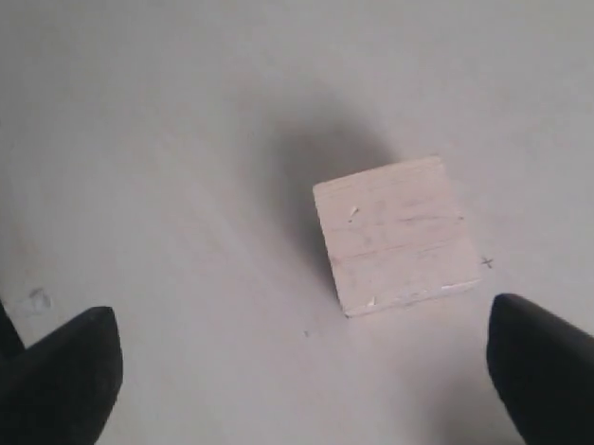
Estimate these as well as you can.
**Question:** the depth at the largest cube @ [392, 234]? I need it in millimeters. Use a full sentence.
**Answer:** The distance from the camera to the largest cube @ [392, 234] is 273 millimeters.

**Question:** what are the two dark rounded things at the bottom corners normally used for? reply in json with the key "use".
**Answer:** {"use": "gripping and holding objects"}

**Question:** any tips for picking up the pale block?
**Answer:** line up with two opposite flat sides, squeeze gently and lift it straight up.

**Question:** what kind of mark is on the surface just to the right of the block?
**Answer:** there's a small dark mark shaped like a cross or x.

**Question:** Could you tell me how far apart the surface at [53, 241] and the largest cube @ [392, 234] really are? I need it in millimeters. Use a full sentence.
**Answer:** In the real scene, the surface at [53, 241] and the largest cube @ [392, 234] are separated by 301 millimeters, point to point.

